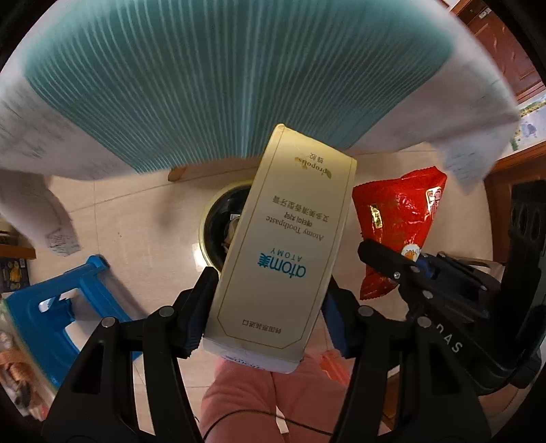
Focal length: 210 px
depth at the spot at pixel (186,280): 65.8 centimetres
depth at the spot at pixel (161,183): 66.8 centimetres
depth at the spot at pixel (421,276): 11.5 centimetres
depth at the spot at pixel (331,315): 8.4 centimetres
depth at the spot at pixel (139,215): 64.7 centimetres
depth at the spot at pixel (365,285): 16.0 centimetres
